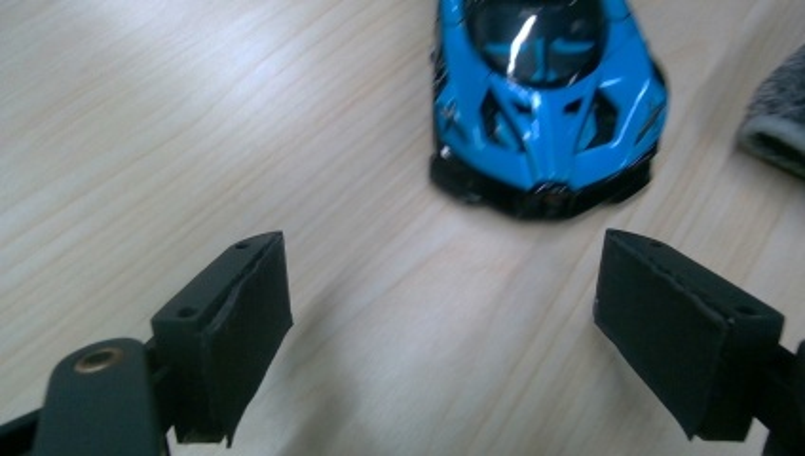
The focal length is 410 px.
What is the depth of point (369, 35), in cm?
17.1
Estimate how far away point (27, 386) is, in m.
0.111
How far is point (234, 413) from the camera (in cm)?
6.9
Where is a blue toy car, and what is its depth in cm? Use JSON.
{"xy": [551, 94], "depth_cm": 11.8}
